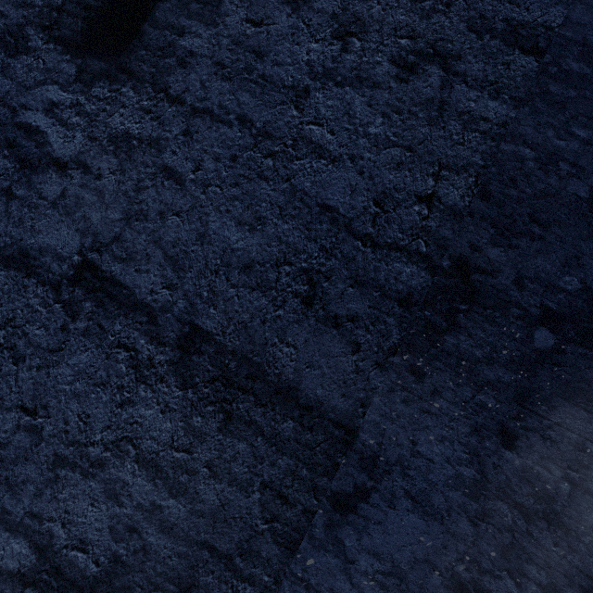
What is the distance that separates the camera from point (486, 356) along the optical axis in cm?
329

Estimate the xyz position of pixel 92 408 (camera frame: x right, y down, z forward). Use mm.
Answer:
(-760, 416, 1104)

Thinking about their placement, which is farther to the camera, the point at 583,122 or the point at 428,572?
the point at 583,122

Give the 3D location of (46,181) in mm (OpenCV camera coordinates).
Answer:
(-1031, -476, 1225)

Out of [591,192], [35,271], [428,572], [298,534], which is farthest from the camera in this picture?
[591,192]

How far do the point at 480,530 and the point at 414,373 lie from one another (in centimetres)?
162

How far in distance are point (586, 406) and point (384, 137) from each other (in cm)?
343

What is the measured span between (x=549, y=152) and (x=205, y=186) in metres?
4.27

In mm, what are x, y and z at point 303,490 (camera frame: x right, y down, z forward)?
(24, 663, 1013)

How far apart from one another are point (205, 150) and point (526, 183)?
3890 millimetres

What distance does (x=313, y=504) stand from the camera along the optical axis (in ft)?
3.30

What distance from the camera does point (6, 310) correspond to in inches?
46.3

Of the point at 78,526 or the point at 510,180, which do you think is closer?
the point at 78,526

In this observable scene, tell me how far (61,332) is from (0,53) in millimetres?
1293

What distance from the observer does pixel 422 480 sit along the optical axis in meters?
3.20

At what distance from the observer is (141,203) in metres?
1.18

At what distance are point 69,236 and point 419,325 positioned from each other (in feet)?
10.7

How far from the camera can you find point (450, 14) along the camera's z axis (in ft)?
3.82

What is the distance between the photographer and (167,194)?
1175mm

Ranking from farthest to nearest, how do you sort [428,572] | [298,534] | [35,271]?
[428,572], [35,271], [298,534]

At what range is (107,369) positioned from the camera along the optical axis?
112cm

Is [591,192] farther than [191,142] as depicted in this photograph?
Yes

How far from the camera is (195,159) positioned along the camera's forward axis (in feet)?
3.88
